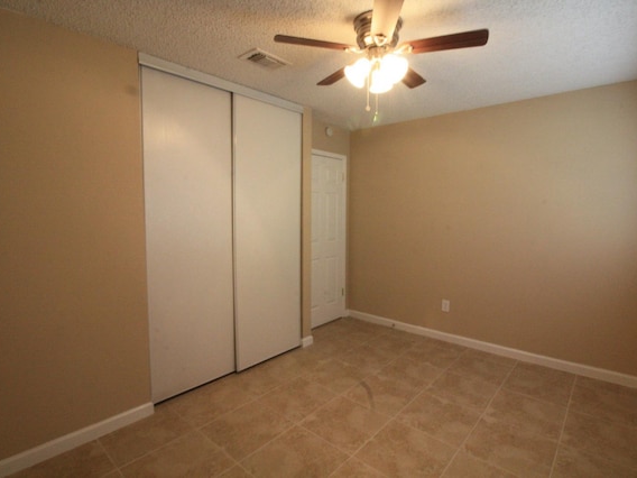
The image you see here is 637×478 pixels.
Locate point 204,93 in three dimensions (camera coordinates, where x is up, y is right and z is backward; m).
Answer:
(1.12, -0.87, -2.51)

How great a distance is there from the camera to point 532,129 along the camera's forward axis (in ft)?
9.25

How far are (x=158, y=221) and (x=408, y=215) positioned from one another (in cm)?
258

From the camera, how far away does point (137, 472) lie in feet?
5.83

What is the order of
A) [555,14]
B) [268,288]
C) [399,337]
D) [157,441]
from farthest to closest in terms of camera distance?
[399,337] → [268,288] → [157,441] → [555,14]

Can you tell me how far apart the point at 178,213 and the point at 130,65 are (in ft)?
3.27

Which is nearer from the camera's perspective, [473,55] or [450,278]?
[473,55]

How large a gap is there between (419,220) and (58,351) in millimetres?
3259

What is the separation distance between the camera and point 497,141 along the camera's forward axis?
3019 millimetres

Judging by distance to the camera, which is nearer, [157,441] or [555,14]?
[555,14]

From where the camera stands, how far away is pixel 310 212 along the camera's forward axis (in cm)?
334

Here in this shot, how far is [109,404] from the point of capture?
2.12 m

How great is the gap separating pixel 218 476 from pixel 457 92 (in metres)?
3.22

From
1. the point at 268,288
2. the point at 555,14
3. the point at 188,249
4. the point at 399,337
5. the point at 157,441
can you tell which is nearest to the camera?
the point at 555,14

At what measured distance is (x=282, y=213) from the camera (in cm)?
311

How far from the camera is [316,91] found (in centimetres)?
280

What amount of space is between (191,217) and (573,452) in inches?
115

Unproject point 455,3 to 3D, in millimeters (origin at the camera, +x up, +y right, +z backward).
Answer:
(1169, 685, -1565)

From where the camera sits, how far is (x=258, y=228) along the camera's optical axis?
2.93m

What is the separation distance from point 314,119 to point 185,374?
113 inches

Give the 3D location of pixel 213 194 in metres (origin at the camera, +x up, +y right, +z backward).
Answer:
(0.35, -0.83, -2.60)

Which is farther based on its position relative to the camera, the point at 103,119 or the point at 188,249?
the point at 188,249

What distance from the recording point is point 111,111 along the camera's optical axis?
2.07 metres
